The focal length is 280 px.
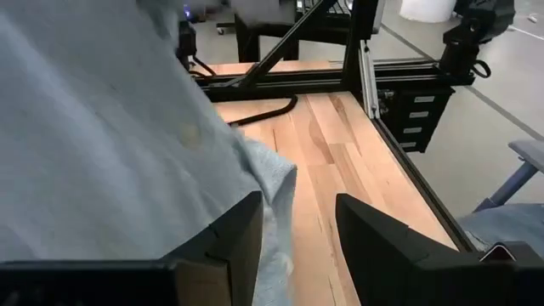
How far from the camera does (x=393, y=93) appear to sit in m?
0.63

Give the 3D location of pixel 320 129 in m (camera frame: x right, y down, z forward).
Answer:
(0.090, -0.052, 0.543)

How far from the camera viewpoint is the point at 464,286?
4.4cm

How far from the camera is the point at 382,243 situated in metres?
0.07

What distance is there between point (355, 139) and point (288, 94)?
0.20 metres

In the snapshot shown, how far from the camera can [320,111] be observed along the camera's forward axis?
0.60 meters

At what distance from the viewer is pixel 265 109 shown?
60.3 cm

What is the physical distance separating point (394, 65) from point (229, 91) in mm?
406

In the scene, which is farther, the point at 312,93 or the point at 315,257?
the point at 312,93

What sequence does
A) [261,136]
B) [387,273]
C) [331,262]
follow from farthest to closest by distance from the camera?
1. [261,136]
2. [331,262]
3. [387,273]

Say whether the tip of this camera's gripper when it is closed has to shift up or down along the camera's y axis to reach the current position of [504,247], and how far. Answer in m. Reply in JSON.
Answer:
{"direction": "down", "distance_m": 0.073}

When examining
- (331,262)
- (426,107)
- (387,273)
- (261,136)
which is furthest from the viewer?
(426,107)

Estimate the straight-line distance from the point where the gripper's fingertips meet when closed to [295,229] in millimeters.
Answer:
256

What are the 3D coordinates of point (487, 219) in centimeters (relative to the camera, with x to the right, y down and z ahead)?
(38.5, 11.5, 49.1)

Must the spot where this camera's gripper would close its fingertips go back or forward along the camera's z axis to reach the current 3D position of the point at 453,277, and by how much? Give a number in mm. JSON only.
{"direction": "back", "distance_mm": 63}

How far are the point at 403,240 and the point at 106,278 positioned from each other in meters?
0.06

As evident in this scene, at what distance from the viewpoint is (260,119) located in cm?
57.2

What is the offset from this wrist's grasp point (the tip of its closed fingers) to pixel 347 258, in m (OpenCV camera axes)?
(0.015, 0.016, -0.016)

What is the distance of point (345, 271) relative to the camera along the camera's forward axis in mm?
309

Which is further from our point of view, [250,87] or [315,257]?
[250,87]

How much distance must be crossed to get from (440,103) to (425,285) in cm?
70.7

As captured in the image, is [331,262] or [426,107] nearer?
[331,262]

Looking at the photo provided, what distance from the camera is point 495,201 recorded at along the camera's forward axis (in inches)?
27.10

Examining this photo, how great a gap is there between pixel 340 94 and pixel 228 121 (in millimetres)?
281

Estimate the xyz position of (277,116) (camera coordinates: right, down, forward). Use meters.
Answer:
(0.007, -0.083, 0.581)

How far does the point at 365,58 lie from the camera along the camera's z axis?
1.866 ft

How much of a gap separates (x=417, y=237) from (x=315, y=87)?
60.5 centimetres
